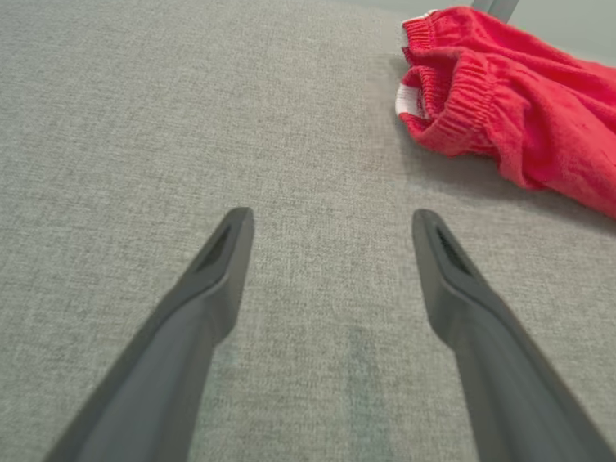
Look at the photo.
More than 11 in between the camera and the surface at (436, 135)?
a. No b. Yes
a.
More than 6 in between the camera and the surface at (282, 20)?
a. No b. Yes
b.
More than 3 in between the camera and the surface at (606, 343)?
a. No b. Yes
b.
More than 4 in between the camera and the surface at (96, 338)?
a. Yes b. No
a.
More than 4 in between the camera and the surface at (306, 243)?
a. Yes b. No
a.
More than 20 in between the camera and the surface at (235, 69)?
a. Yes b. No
b.
